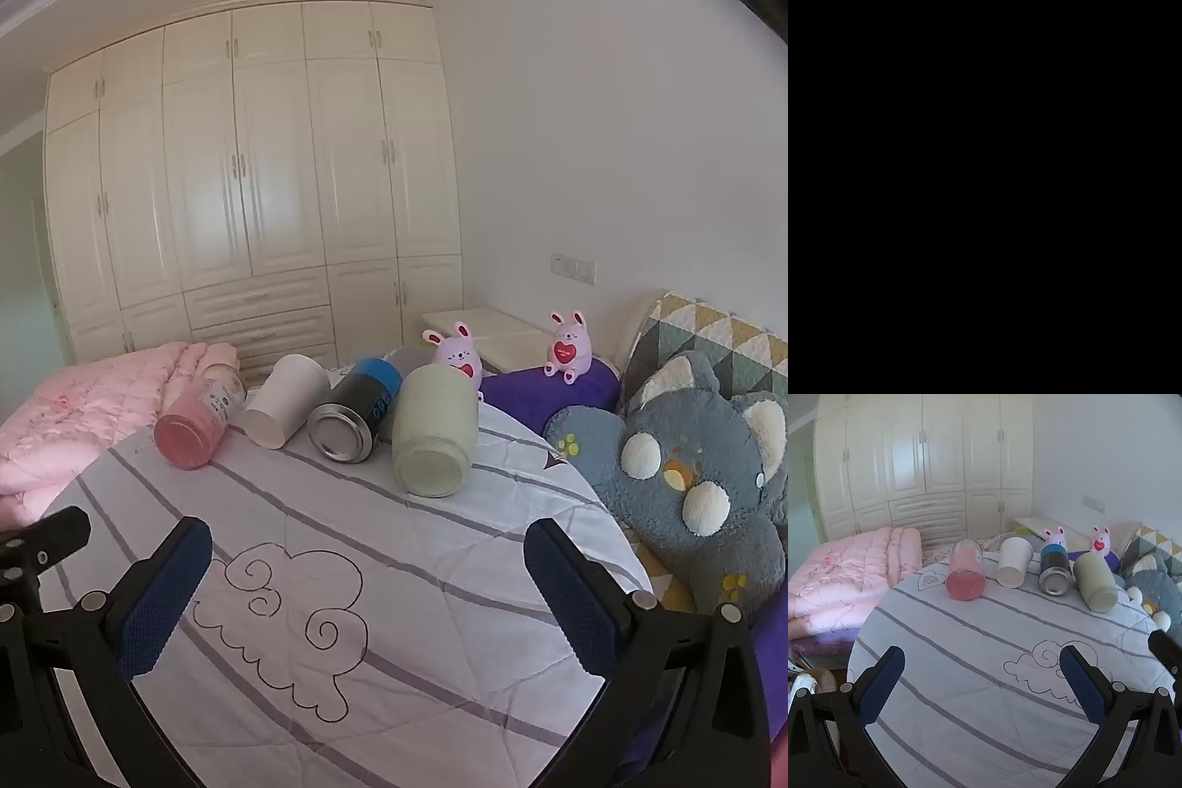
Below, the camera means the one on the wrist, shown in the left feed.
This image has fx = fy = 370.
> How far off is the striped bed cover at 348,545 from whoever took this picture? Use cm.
25 cm
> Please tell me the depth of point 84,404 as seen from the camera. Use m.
0.89 m
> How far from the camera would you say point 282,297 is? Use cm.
190 cm
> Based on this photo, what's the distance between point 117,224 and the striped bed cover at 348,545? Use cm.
213 cm
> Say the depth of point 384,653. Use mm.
169 mm
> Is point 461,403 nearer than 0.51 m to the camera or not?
yes
